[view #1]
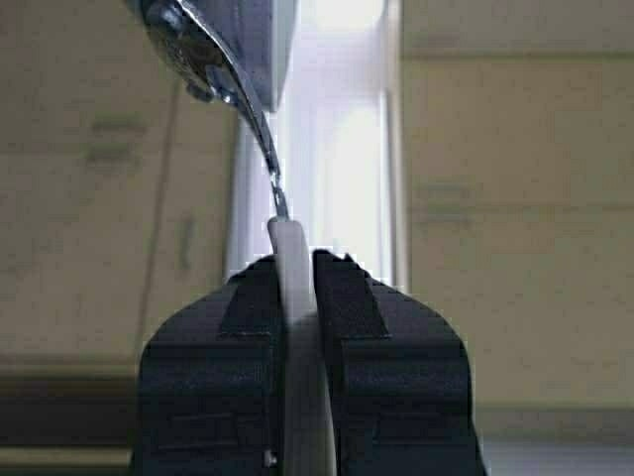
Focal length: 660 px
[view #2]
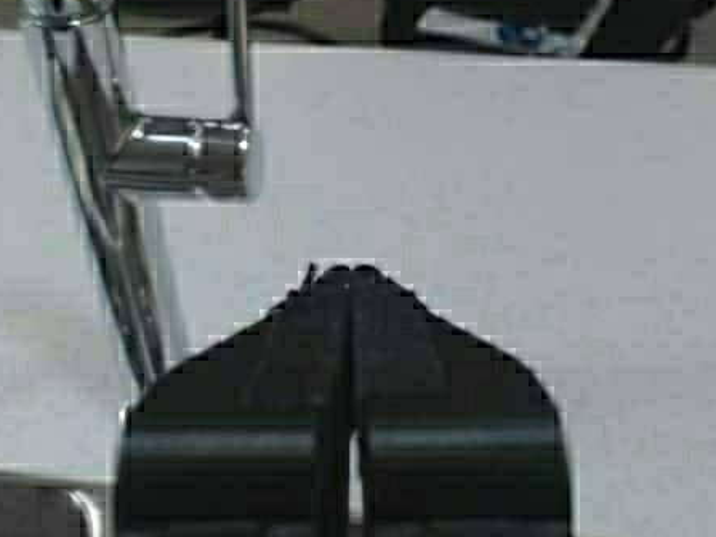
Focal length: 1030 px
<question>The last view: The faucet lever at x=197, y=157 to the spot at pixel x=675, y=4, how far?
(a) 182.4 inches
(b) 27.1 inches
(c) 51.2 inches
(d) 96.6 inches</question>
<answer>c</answer>
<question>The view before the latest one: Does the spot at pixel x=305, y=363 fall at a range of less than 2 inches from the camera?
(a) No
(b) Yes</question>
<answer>a</answer>
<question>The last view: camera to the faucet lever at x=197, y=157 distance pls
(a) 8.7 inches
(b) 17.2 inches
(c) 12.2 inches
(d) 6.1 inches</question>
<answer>b</answer>
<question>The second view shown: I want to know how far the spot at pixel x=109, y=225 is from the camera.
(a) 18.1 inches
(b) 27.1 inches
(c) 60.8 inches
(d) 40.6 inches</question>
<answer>a</answer>
